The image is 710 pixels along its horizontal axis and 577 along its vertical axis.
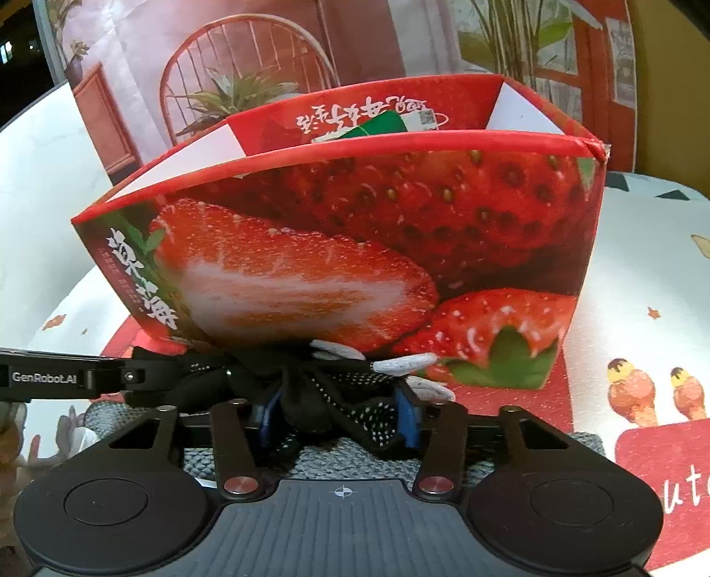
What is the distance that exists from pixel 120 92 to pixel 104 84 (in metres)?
0.07

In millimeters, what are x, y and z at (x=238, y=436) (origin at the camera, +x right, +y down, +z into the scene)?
(-25, 30, 73)

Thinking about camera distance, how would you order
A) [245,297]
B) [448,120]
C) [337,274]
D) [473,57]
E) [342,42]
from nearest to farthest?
[337,274] → [245,297] → [448,120] → [473,57] → [342,42]

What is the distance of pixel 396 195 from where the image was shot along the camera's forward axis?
105 millimetres

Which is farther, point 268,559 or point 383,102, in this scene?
point 383,102

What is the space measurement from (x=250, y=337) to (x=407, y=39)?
1.670 ft

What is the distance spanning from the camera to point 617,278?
192 millimetres

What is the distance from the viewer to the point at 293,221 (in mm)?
126

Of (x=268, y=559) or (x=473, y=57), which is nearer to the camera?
(x=268, y=559)

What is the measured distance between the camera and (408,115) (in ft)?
0.90

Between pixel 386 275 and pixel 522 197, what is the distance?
6.2 cm

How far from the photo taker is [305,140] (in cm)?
32.4

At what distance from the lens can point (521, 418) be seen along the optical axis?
77mm

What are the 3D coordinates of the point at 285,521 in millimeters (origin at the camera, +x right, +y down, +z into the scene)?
(-10, 36, 48)

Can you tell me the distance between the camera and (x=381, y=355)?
0.17 m

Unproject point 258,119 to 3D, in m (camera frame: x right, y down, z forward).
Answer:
(-0.094, -0.214, 0.318)

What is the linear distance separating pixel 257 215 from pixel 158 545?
11.9 cm

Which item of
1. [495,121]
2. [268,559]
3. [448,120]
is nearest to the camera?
[268,559]

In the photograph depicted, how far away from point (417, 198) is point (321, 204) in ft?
0.12

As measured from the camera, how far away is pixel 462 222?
105 millimetres

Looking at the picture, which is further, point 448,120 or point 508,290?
point 448,120

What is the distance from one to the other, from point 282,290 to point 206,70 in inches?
24.36

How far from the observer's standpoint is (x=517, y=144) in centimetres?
7.9
